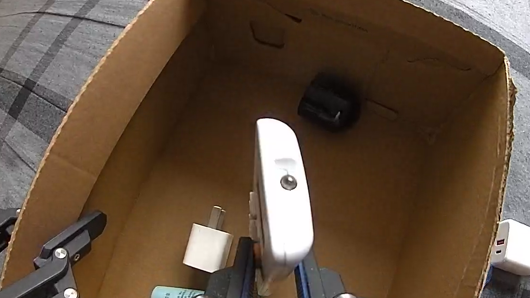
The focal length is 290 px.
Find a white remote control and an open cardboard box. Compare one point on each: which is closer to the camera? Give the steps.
White remote control: pixel (283, 196), depth ≈ 8.6 cm
Open cardboard box: pixel (104, 108), depth ≈ 14.6 cm
Depths: 8.6 < 14.6
Closer to the camera: white remote control
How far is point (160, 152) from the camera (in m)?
0.233
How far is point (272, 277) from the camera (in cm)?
9.6
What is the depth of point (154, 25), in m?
0.157
